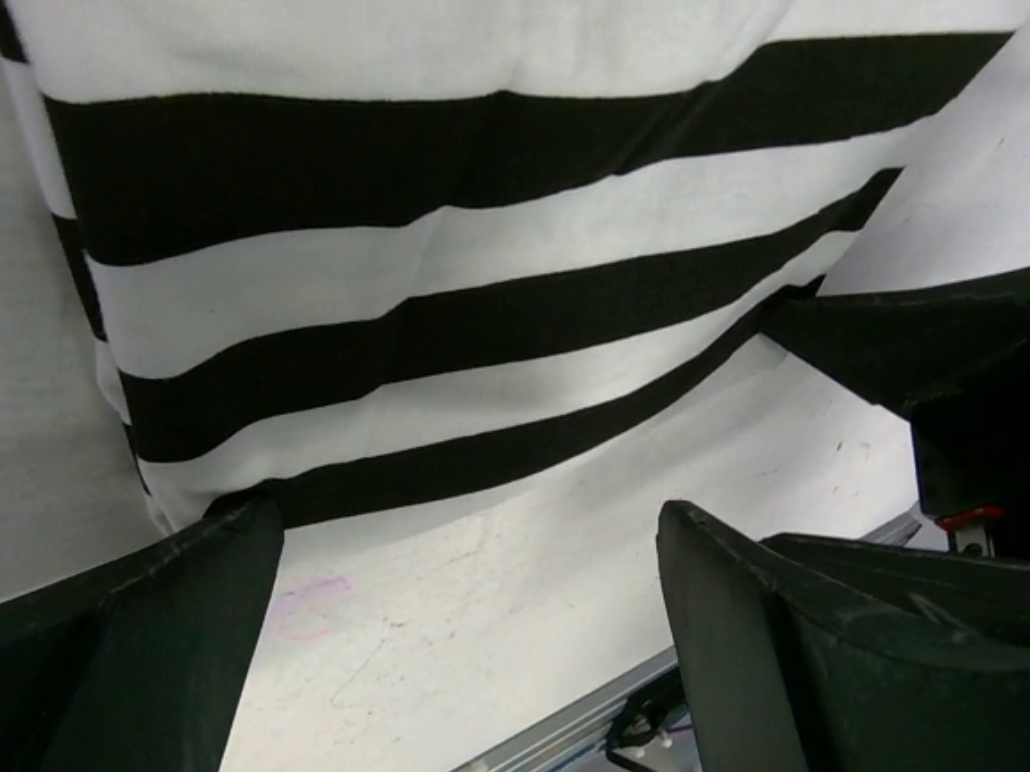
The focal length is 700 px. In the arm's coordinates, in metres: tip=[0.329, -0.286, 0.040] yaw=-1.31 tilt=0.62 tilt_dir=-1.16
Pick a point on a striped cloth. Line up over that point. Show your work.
Striped cloth: at (465, 268)
Where the gripper would land: (408, 450)
Gap right in the picture ≈ 0.014 m
Gap up in the picture ≈ 0.047 m
Picture right, in the arm's axes = (cos(yaw), sin(yaw)) = (cos(-1.31), sin(-1.31)) = (0.258, -0.966)
Picture up, in the arm's axes = (-sin(yaw), cos(yaw)) = (0.966, 0.258)
Move = gap right · picture right + gap up · picture up = 0.014 · (0.258, -0.966) + 0.047 · (0.966, 0.258) = (0.049, -0.001) m
Target = tip + move = (0.329, -0.286) + (0.049, -0.001) = (0.378, -0.287) m
Distance to move = √(0.049² + (-0.001)²) = 0.049 m
Already lined up (within 0.02 m)? 0.049 ≥ 0.02, so no
